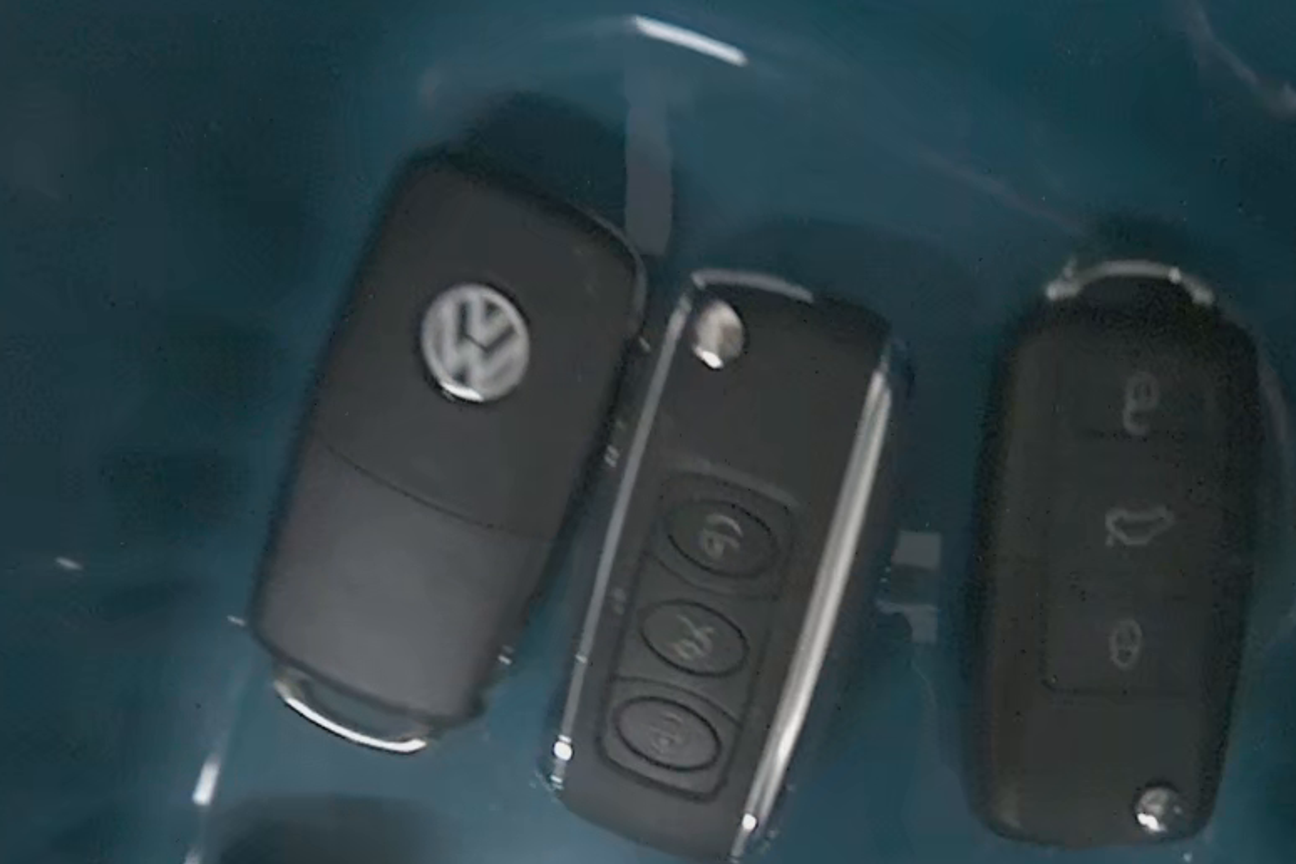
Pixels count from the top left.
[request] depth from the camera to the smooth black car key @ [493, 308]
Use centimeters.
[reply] That's 13.3 centimeters.
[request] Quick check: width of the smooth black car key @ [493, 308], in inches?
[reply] I'd estimate 1.3 inches.
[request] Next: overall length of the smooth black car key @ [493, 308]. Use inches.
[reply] around 2.7 inches
